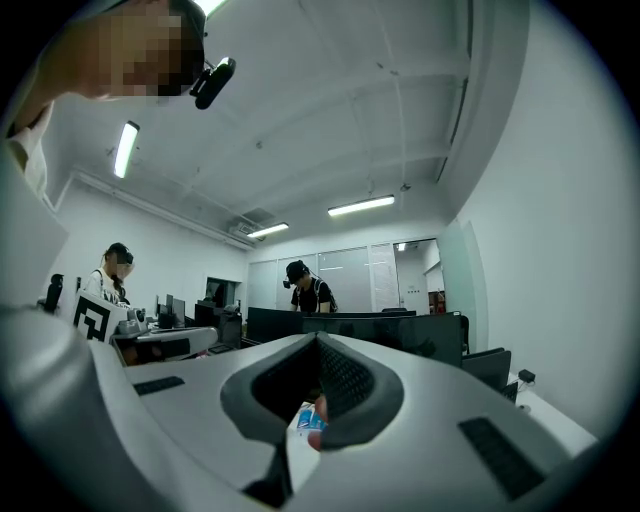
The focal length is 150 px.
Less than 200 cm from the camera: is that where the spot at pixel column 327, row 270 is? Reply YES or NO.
NO

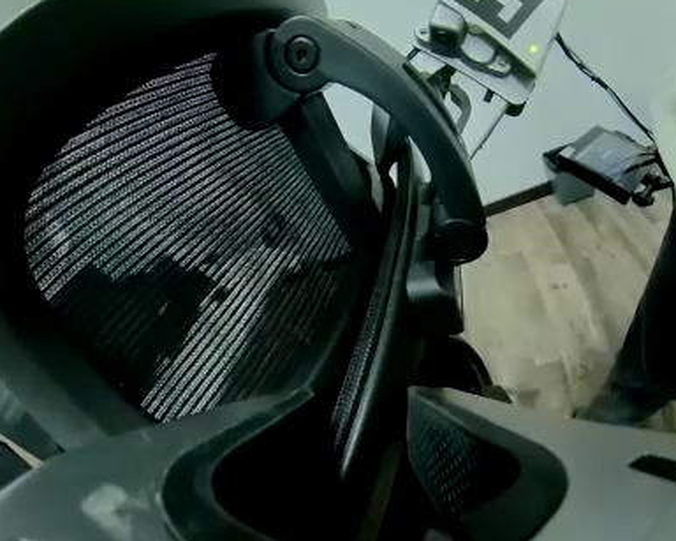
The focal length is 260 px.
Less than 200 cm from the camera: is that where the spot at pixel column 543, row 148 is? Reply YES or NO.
YES

